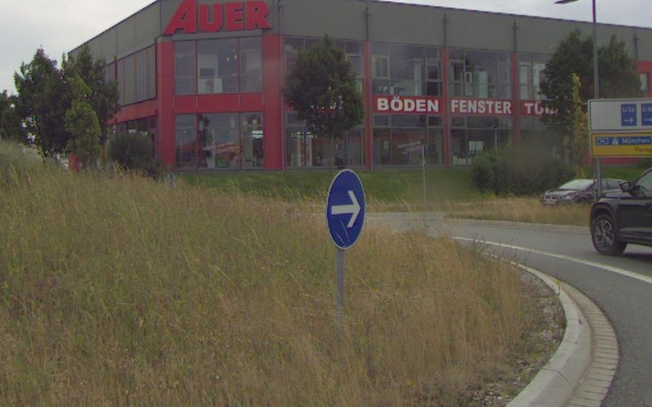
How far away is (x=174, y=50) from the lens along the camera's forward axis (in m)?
44.9

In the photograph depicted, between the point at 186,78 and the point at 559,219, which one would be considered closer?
the point at 559,219

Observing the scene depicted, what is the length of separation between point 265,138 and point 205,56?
7388mm

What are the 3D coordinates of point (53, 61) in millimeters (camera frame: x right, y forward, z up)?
(-18082, 45431, 9045)

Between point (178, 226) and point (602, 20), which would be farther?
point (602, 20)

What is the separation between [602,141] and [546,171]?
2242 cm

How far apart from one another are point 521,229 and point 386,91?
105 ft

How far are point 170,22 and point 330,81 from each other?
1290 cm

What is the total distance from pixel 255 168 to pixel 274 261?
34.4 meters

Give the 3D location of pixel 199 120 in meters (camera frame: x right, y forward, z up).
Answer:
(-8.12, 45.65, 5.09)

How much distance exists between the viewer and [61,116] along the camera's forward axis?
37.4 m

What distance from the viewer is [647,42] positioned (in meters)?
64.6

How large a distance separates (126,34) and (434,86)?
21997 millimetres

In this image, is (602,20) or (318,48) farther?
(602,20)

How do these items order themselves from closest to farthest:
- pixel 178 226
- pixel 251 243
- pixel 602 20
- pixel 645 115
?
1. pixel 178 226
2. pixel 251 243
3. pixel 645 115
4. pixel 602 20

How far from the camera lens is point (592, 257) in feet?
41.2

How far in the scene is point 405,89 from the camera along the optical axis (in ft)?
165

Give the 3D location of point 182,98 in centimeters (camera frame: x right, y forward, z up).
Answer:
(-905, 4460, 631)

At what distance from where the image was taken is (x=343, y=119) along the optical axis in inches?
1515

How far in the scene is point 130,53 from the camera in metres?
48.7

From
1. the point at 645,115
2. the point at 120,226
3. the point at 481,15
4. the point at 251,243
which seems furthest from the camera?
the point at 481,15

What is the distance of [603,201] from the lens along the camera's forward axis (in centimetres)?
1403

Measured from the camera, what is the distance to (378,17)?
48597 mm
